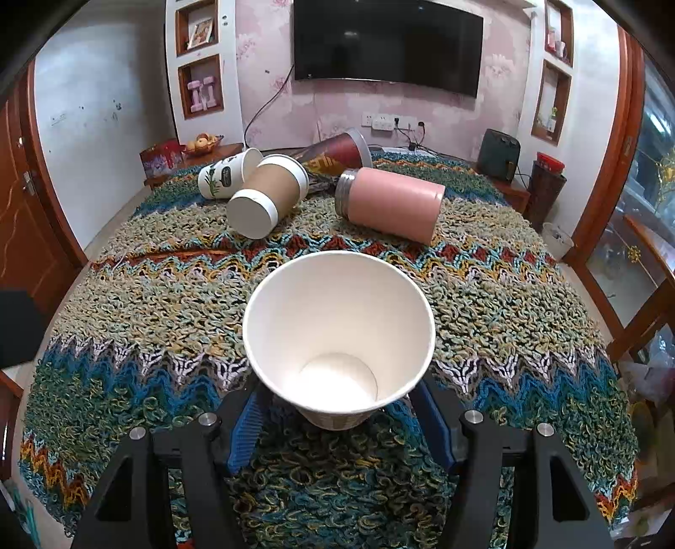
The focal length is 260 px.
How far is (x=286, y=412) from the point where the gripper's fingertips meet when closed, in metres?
0.054

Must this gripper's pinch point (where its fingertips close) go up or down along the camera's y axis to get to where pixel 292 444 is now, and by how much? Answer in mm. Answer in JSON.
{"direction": "down", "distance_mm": 51}

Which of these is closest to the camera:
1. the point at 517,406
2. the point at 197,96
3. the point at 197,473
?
the point at 197,473

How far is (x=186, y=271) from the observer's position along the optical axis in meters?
0.237

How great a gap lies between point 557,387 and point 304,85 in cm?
168.5

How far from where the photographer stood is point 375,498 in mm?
114

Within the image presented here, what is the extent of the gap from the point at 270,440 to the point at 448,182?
437 mm

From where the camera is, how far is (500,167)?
120.2 cm

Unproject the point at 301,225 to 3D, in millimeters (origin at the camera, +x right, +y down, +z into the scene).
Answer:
(-45, -82, 284)

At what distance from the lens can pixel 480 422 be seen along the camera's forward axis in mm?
67

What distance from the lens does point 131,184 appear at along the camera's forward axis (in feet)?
5.746

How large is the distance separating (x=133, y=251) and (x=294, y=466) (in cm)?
33.1

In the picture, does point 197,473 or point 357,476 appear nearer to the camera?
point 197,473

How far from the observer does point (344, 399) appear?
0.149m

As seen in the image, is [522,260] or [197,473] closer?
[197,473]

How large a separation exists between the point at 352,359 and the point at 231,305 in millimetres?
114

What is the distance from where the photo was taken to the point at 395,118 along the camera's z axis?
129.0 cm

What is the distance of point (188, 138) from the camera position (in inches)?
47.50

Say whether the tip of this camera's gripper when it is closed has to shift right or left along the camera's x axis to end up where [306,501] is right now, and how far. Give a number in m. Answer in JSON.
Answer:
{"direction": "left", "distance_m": 0.021}

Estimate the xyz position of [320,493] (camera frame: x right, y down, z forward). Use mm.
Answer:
(-12, 110, 116)

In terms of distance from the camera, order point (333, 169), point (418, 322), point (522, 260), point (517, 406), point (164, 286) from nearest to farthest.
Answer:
point (418, 322) < point (517, 406) < point (164, 286) < point (522, 260) < point (333, 169)

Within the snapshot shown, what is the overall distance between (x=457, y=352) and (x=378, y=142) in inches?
63.36

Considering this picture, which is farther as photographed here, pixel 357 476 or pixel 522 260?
pixel 522 260

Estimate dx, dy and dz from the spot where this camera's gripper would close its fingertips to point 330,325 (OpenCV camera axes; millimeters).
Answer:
(-7, -21, 16)

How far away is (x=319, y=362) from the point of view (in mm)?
161

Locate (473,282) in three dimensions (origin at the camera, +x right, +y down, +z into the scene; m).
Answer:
(0.125, -0.015, 0.225)

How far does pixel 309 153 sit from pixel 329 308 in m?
0.247
